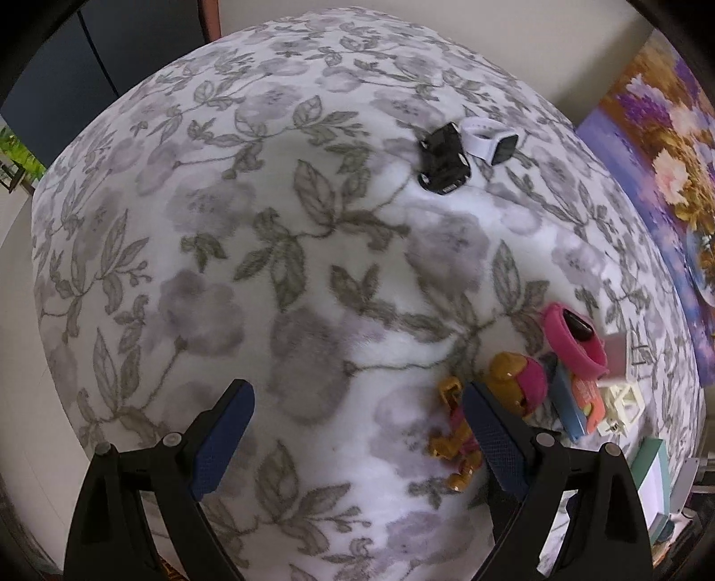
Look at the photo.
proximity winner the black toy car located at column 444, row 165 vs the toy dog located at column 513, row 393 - The toy dog.
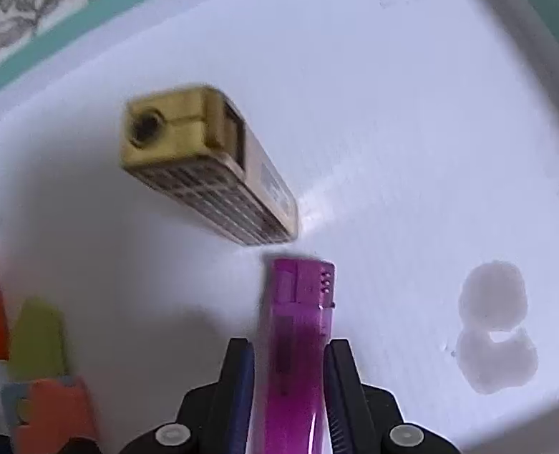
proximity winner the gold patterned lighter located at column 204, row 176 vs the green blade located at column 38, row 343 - The gold patterned lighter.
